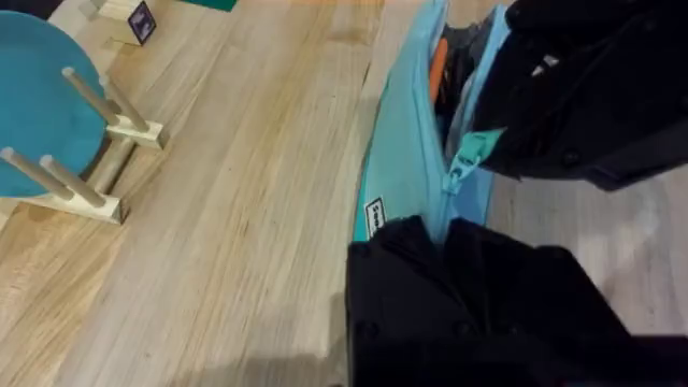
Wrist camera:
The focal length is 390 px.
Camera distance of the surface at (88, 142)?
29.5 cm
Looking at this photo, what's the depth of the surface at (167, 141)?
31.8 cm
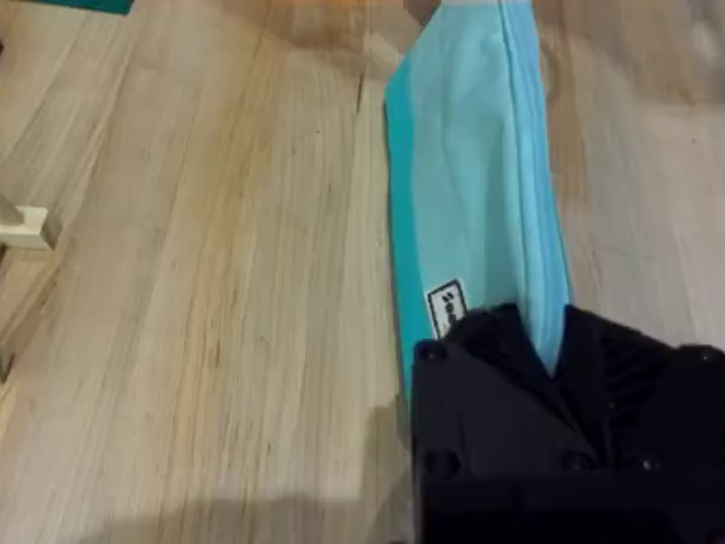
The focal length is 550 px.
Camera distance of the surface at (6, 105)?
32.2 cm
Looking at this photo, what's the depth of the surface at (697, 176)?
31.4 cm
